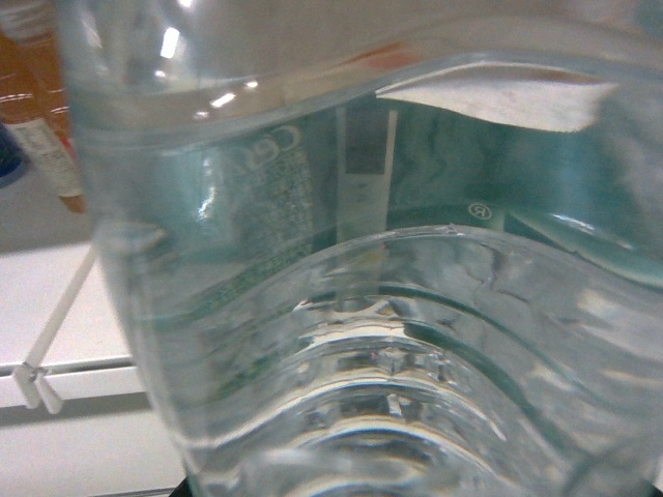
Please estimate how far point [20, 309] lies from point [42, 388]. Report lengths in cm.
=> 9.1 cm.
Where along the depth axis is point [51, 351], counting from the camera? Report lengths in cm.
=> 32.4 cm.
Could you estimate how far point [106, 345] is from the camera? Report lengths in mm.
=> 328 mm.
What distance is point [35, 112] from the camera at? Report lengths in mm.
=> 357 mm.
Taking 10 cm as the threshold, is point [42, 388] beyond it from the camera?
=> Yep.
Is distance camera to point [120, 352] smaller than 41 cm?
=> Yep.
